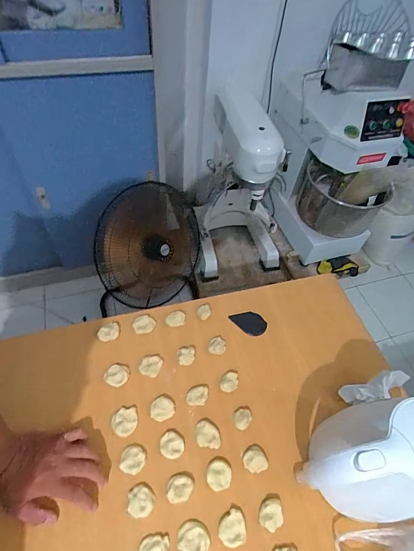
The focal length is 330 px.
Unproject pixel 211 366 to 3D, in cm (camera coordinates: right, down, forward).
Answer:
(0.8, 17.3, 62.4)

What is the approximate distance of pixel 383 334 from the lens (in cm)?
163.1

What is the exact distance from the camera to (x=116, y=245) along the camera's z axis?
4.939 ft

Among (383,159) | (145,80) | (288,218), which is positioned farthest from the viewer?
(288,218)

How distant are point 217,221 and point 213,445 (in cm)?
137.7

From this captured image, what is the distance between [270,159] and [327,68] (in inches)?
22.06

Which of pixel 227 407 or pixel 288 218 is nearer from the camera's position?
pixel 227 407

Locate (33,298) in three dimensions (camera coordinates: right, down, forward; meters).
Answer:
(-0.798, 0.108, 1.516)

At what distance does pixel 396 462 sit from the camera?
1.192 ft

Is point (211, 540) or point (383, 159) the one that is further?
point (383, 159)

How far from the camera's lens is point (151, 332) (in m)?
0.650

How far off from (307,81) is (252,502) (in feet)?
5.688

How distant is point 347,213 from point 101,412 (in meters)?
1.393

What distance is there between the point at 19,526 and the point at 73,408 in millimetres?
167

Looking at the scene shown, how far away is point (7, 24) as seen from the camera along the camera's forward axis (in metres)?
1.034

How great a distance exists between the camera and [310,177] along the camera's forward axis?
1710 millimetres

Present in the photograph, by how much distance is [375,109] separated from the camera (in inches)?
51.54

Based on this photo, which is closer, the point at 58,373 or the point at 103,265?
the point at 58,373

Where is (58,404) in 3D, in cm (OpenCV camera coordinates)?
(-26.2, 22.7, 58.0)

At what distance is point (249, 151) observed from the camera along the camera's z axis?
3.955 feet

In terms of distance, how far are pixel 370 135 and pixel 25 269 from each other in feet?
5.301

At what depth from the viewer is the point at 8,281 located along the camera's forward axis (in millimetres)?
1491

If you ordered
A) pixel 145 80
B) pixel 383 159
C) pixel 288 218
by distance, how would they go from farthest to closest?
1. pixel 288 218
2. pixel 383 159
3. pixel 145 80
